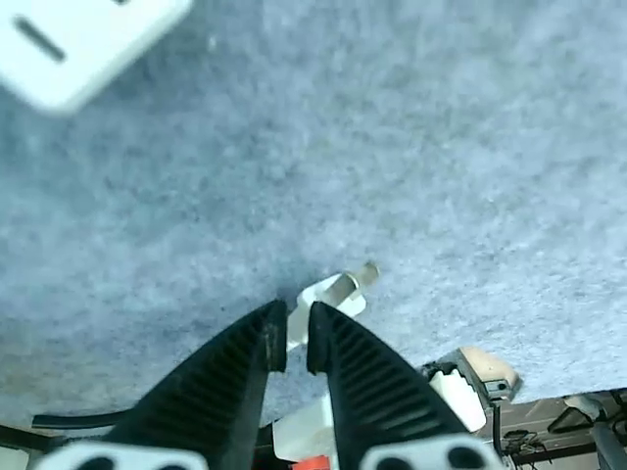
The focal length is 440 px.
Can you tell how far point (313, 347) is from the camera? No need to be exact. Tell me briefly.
Maybe 118 millimeters.
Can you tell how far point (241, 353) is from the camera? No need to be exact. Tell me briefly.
Maybe 101 millimeters.
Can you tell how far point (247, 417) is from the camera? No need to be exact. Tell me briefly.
Maybe 95 millimeters.
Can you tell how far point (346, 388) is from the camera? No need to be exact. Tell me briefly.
Maybe 94 millimeters.
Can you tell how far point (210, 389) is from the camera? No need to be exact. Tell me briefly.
Maybe 90 millimeters.
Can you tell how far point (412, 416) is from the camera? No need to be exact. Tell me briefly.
Maybe 85 millimeters.
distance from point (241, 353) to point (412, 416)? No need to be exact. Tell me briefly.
Estimated: 40 millimeters.
